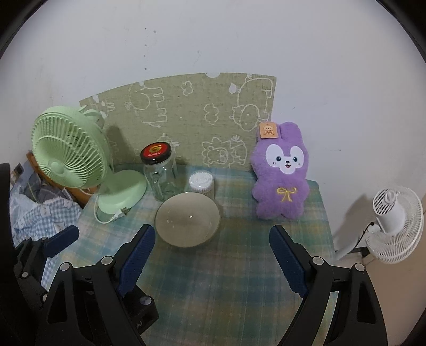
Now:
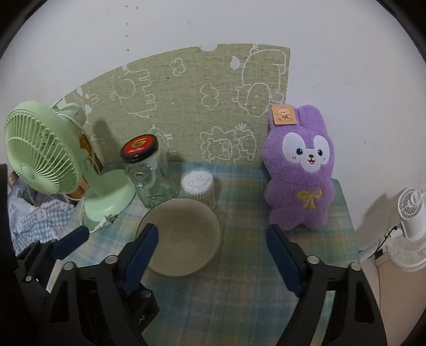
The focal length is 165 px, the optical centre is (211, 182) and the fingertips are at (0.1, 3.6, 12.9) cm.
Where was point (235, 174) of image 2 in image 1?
[230, 175]
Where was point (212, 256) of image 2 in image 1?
[213, 235]
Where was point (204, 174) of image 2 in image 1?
[206, 175]
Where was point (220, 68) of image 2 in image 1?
[221, 91]
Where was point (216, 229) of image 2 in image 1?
[215, 216]
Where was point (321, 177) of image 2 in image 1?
[296, 178]
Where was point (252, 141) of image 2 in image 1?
[244, 150]
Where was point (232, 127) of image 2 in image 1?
[228, 138]
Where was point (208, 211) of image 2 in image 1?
[210, 203]
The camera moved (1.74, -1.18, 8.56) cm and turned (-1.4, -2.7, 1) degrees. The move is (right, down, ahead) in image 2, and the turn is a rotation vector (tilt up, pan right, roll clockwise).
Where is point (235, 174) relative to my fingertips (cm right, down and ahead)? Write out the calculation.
Match in image 1: (230, 175)
Lens distortion: small
With the camera's turn undone = (230, 175) rotated by (1.4, 2.7, -1) degrees = (238, 170)
Shift in y = 170 − 174 = -4 px, too small to triangulate
Depth by eye ≈ 36.8 cm
Right of the camera = (x − centre x) × depth ÷ focal length = (235 − 211) × 36.8 ÷ 165 = 5.4 cm
Down from the camera = (y − centre y) × depth ÷ focal length = (174 − 182) × 36.8 ÷ 165 = -1.8 cm
From the fingertips = (right, down, depth) − fingertips = (5.4, -1.8, 36.8) − (0.1, 3.6, 12.9) = (5.3, -5.4, 23.9) cm
Between the fingers? no
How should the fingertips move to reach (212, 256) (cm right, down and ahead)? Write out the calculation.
Match in image 1: (213, 235)
Lens distortion: too large to triangulate
Depth by eye ≈ 18.5 cm
Right of the camera ≈ 0.1 cm
Down from the camera ≈ 9.0 cm
From the fingertips = (right, down, depth) − fingertips = (0.1, 9.0, 18.5) − (0.1, 3.6, 12.9) = (0.0, 5.4, 5.6) cm
Between the fingers? no
